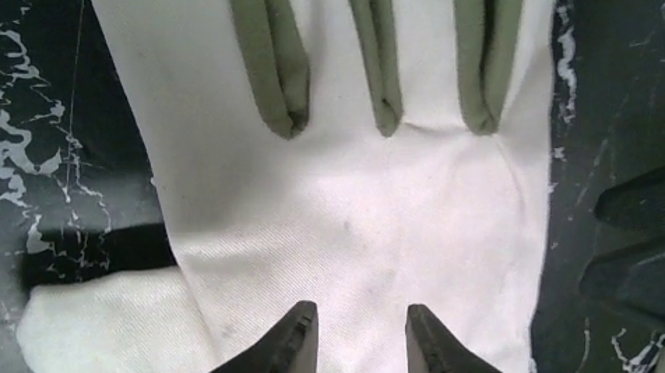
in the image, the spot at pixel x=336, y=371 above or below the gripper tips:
below
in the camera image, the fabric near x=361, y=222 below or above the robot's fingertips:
above
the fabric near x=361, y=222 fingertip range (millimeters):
45
